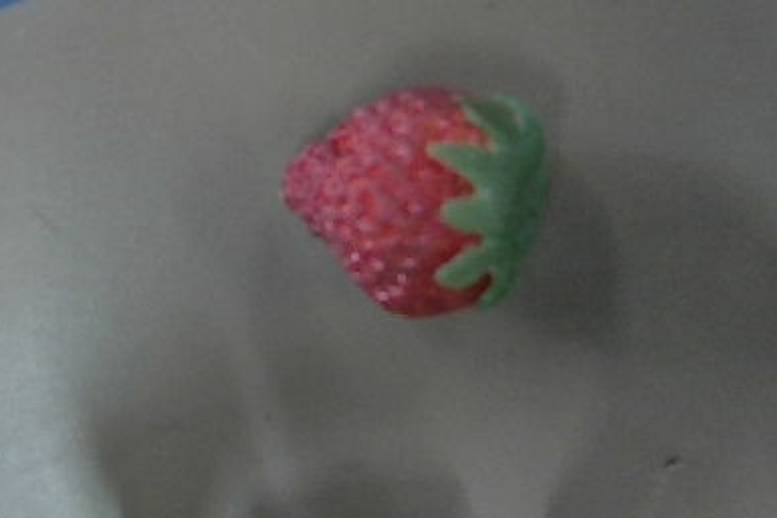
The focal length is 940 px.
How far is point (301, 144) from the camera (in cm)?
14.7
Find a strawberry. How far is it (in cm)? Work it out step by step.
Position in the image: (426, 188)
Endpoints: (349, 271), (529, 112)
Apparent span = sqrt((529 - 349)^2 + (271 - 112)^2) = 240 px
True span: about 3.2 cm
Depth = focal length * true span / apparent span = 940 * 3.2 / 240 = 12.5 cm
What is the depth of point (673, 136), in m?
0.144
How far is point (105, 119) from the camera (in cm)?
14.7
